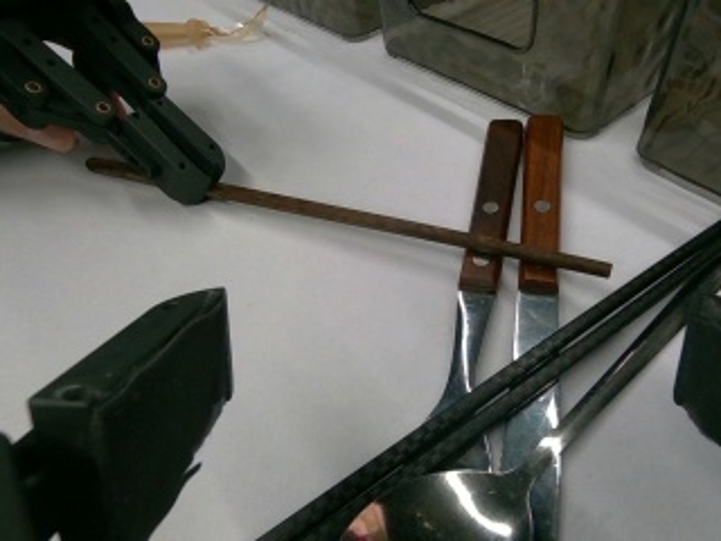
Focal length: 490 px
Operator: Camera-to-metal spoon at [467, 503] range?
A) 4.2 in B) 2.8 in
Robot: A)
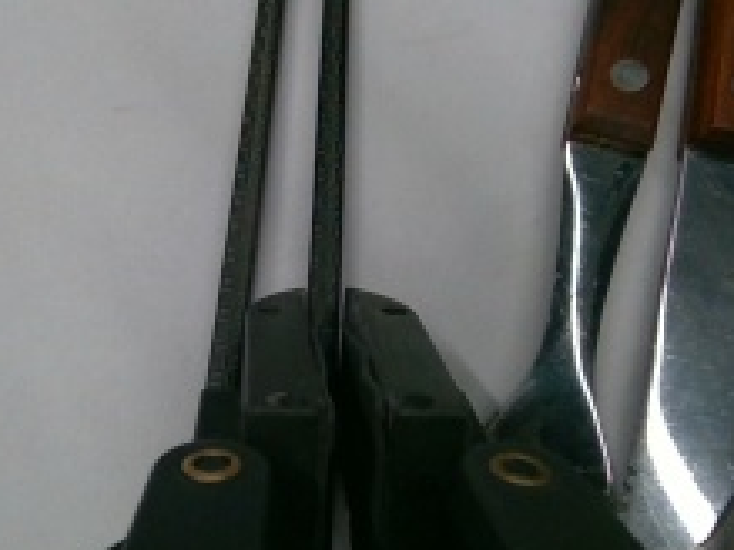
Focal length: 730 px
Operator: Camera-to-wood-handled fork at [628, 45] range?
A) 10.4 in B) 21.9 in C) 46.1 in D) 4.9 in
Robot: D)
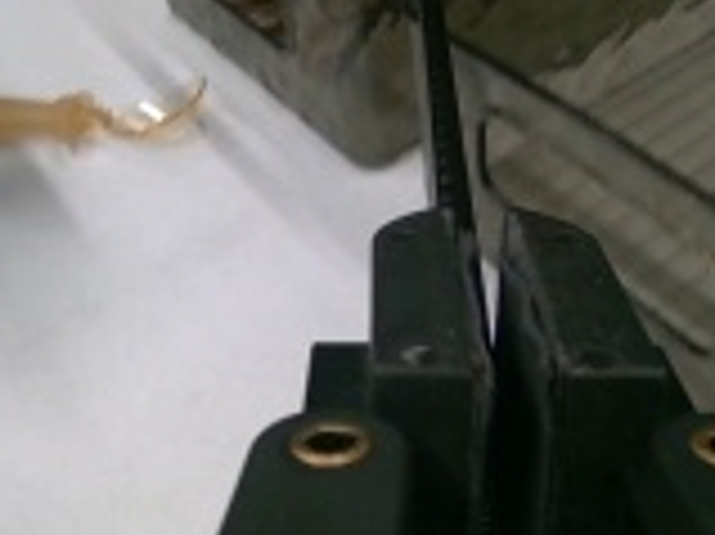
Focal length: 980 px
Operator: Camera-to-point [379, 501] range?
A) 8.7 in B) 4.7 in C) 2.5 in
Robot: C)
